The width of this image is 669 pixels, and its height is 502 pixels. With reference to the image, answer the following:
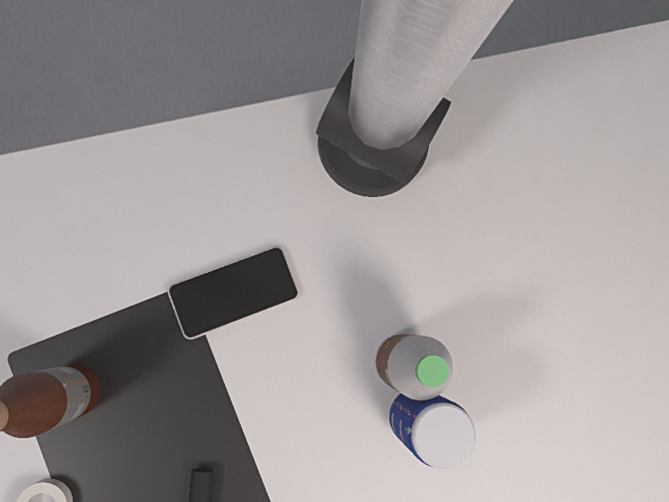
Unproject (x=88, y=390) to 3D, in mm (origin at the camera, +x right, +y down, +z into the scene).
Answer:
(-264, 150, 725)

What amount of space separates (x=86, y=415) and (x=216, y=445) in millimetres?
151

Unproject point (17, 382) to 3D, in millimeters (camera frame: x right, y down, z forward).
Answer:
(-287, 120, 616)

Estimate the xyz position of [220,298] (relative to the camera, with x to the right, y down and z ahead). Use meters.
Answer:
(-0.134, 0.056, 0.784)

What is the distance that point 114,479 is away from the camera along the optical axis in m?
0.763

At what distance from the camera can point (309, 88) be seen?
5.264 feet

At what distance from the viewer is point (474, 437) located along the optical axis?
64.5 cm

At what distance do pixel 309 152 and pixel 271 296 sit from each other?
0.183 meters

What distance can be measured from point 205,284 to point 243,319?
60 millimetres

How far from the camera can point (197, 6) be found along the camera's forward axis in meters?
1.608

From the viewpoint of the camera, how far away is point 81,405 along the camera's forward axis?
2.314 ft

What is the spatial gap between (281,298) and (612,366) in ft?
1.392

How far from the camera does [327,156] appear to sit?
78.6 centimetres

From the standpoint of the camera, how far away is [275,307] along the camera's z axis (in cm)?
78.9

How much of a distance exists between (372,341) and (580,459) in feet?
0.975

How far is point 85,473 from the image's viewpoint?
761mm

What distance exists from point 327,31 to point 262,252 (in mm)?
992

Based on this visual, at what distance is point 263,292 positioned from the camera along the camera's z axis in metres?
0.789
